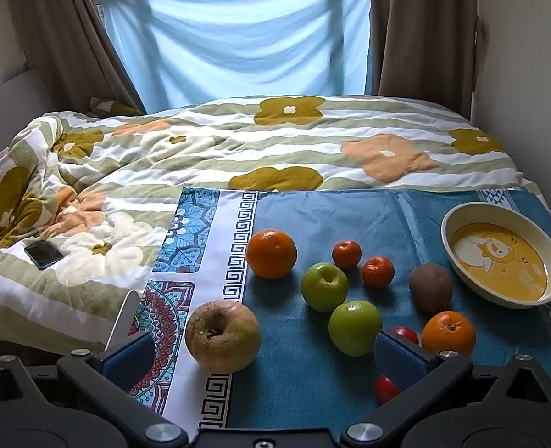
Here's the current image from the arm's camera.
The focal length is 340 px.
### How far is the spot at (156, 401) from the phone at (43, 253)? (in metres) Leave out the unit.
0.711

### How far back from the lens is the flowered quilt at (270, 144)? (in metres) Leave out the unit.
1.119

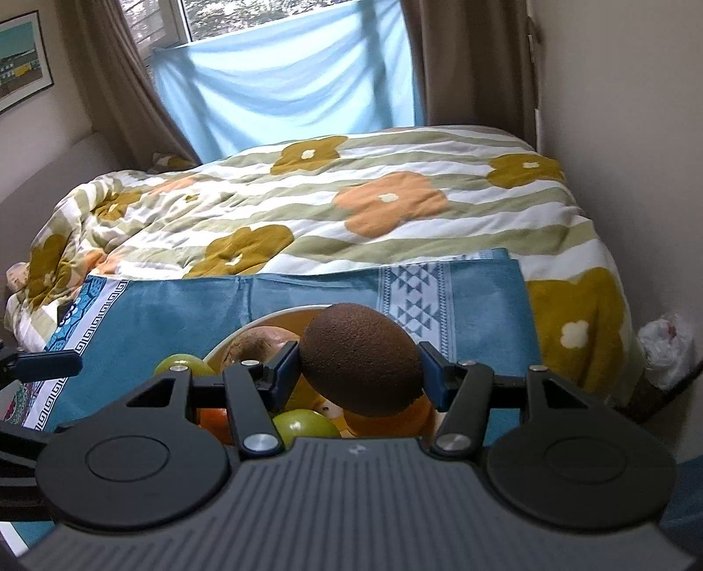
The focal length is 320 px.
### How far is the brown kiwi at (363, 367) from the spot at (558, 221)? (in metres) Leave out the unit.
0.647

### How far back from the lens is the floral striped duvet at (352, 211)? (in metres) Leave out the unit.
0.806

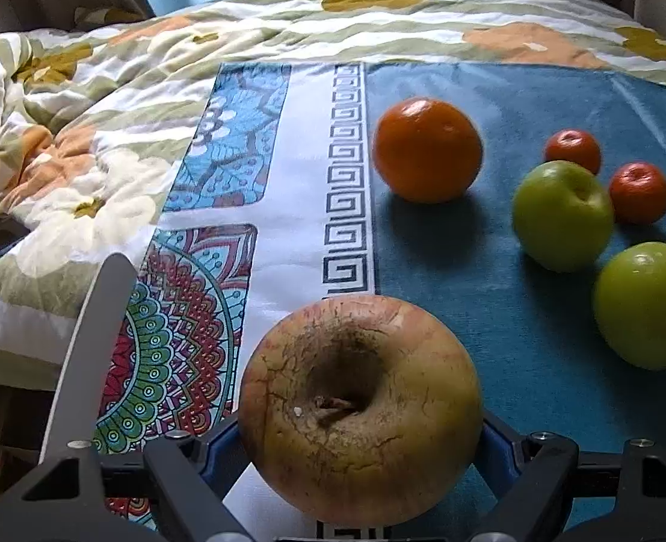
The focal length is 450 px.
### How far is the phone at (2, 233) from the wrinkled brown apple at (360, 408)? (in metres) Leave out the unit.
0.766

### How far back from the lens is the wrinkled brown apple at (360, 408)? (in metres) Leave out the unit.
0.109

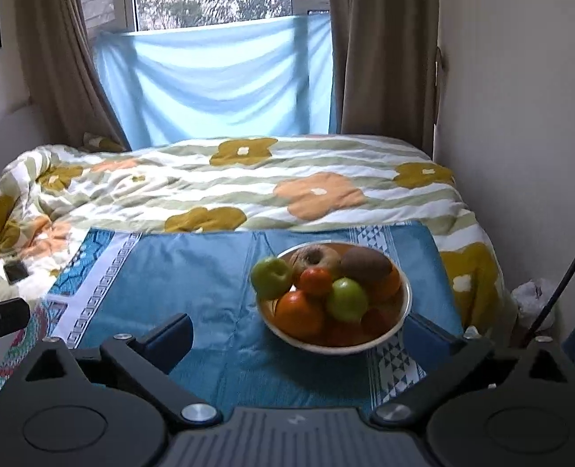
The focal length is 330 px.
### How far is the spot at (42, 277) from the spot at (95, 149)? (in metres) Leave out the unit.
1.140

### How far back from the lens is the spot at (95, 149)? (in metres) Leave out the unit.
1.657

